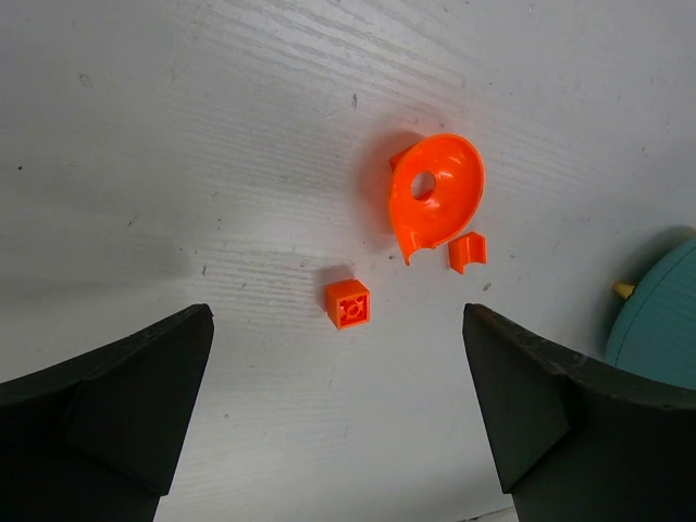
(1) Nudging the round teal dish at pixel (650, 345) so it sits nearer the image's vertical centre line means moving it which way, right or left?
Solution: Left.
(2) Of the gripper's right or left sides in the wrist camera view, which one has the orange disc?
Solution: Right.
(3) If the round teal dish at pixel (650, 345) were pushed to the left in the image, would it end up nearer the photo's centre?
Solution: Yes.
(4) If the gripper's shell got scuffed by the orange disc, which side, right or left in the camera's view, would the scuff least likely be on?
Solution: Left.
